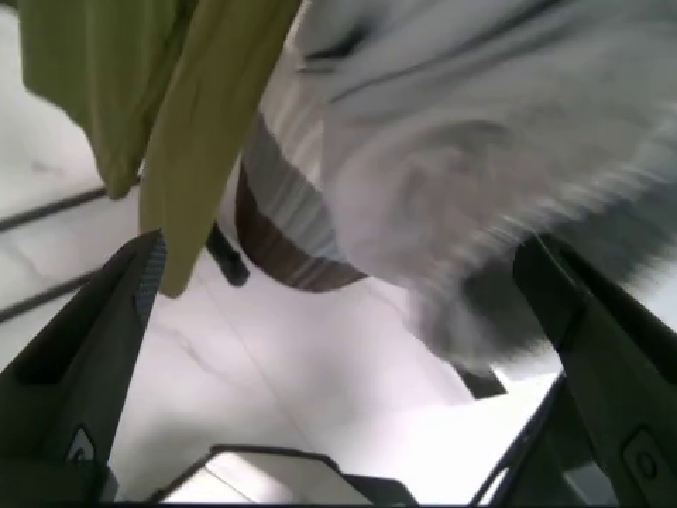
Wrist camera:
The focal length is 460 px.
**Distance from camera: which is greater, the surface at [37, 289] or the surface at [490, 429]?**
the surface at [490, 429]

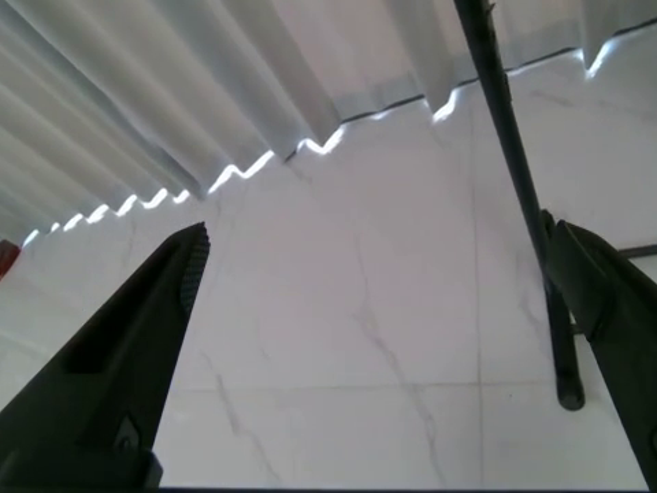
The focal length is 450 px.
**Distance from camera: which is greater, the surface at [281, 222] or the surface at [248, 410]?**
the surface at [281, 222]

